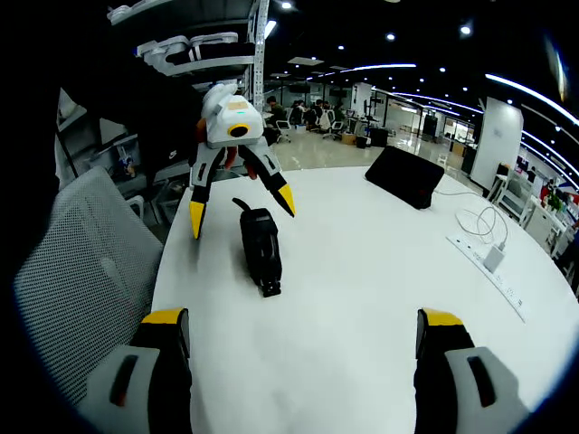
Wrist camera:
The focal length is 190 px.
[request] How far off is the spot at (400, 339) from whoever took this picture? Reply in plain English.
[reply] In this image, the depth of the spot at (400, 339) is roughly 17.9 centimetres.
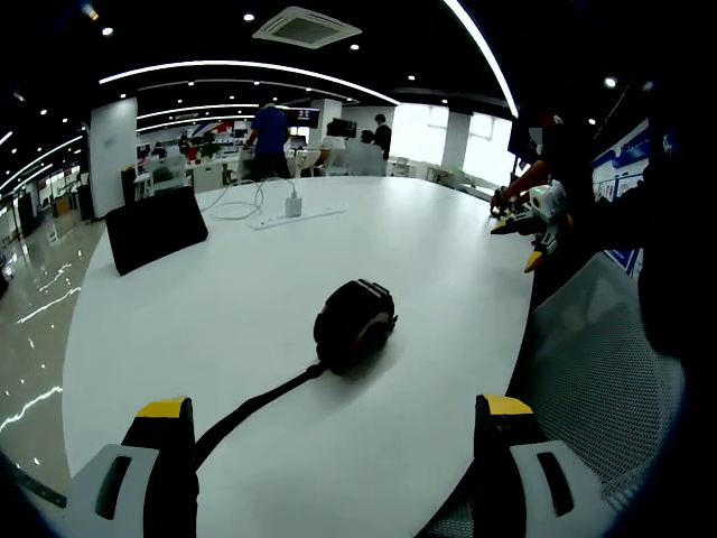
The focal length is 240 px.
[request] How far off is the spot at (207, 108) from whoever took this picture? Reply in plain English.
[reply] In this image, the depth of the spot at (207, 108) is roughly 428.9 centimetres.
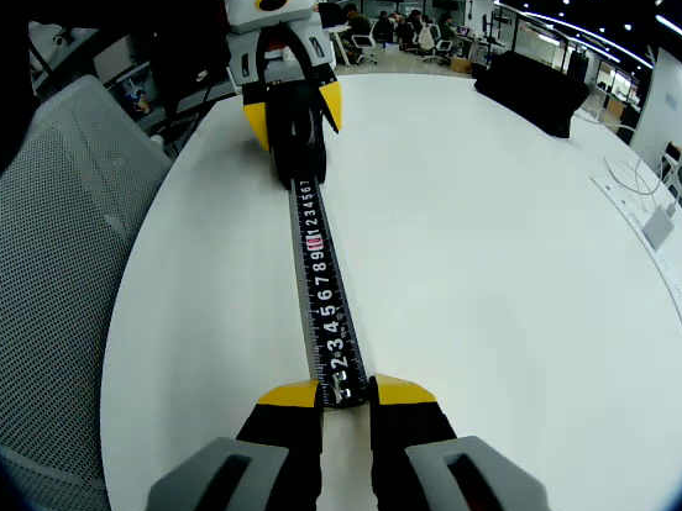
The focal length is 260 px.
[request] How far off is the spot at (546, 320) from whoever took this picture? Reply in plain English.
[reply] In this image, the depth of the spot at (546, 320) is roughly 13.5 centimetres.
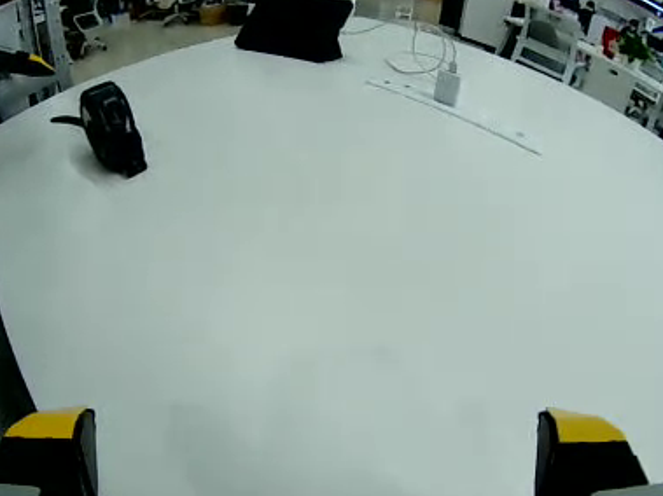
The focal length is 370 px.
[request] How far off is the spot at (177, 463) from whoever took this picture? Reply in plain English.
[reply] In this image, the depth of the spot at (177, 463) is roughly 16.1 centimetres.
